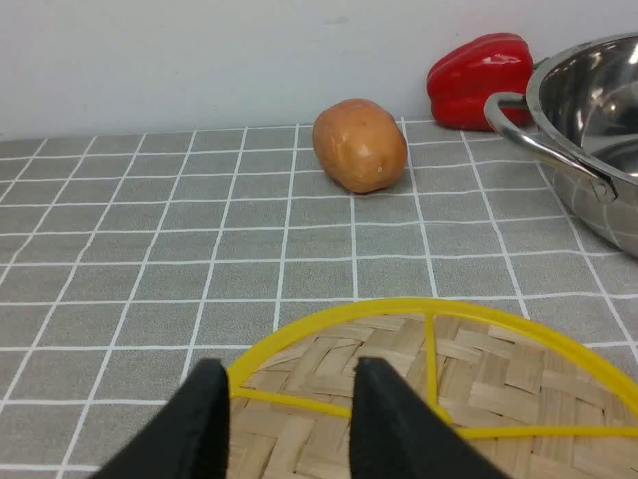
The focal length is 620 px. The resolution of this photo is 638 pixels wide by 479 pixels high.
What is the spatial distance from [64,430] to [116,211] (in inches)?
8.21

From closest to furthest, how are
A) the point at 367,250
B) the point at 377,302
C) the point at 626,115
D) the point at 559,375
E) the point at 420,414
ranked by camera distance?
the point at 420,414 < the point at 559,375 < the point at 377,302 < the point at 367,250 < the point at 626,115

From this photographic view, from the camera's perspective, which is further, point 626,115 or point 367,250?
point 626,115

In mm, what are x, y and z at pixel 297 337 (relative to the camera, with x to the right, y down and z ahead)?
(-11, 53, 333)

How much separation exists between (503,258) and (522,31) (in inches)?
9.47

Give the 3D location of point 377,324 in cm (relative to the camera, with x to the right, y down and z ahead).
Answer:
(3.2, 4.6, 33.6)

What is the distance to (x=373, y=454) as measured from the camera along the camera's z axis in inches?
3.85

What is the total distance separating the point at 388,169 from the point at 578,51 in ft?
0.57

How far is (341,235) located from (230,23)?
0.23m

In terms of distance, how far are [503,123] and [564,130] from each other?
0.11m

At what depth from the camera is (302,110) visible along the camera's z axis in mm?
583

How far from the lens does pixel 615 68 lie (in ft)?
1.64

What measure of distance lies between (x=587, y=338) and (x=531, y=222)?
0.362 feet

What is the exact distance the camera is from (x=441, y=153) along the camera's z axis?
1.704 ft

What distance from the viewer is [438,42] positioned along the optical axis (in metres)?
0.55

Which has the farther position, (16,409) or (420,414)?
(16,409)

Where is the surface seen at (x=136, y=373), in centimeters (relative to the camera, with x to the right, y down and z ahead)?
(-10.1, 7.4, 33.4)

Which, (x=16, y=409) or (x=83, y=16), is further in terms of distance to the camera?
(x=83, y=16)

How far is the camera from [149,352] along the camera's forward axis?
34.8 cm

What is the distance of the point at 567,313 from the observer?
361 millimetres

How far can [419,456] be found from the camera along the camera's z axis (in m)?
0.08

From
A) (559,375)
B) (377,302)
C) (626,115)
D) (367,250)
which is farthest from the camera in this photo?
(626,115)

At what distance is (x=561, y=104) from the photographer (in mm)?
473
